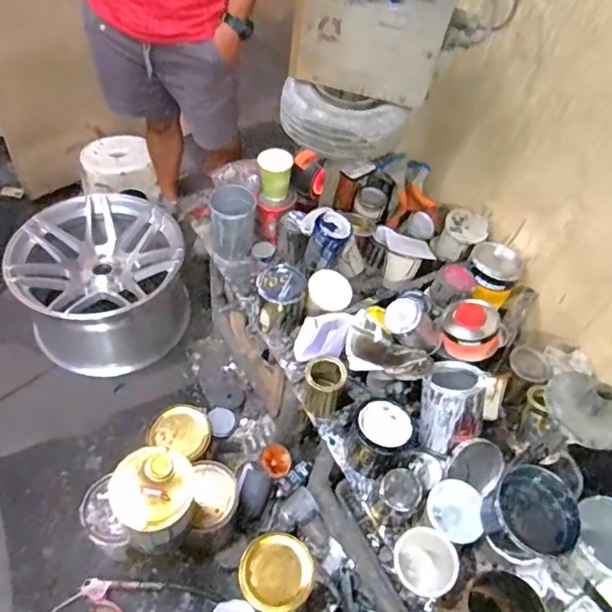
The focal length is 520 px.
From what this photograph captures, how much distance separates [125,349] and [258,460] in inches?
23.87

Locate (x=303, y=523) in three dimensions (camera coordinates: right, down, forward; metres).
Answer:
(-0.007, 0.584, 1.401)

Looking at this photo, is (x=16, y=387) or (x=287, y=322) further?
(x=16, y=387)

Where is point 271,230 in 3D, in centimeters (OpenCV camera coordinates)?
(-8.5, -18.3, 124.3)

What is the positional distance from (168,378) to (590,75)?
54.70 inches

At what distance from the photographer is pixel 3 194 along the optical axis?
2114 mm

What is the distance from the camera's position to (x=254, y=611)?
44.75 inches

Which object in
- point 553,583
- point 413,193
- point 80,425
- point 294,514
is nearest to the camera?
point 553,583

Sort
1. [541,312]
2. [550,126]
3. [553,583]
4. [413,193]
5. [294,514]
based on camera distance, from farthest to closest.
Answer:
[294,514] → [413,193] → [541,312] → [550,126] → [553,583]

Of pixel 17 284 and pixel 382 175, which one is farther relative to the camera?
pixel 17 284

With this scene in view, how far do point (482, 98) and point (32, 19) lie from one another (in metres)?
1.484

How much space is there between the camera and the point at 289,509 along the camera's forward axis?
1.420 meters

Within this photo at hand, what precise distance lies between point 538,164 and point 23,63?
5.625 ft

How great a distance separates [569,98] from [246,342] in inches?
35.56

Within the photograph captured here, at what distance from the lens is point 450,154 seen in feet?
3.985

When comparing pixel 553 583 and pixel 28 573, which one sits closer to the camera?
pixel 553 583

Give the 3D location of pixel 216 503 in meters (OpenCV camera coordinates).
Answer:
(-0.219, 0.480, 1.259)

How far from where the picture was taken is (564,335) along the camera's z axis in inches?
42.33

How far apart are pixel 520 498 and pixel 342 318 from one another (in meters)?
0.432

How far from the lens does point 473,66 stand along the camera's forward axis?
1.085m

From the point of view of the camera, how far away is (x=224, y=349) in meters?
1.760

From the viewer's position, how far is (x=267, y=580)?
117.5cm

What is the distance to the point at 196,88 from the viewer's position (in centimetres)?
153.3
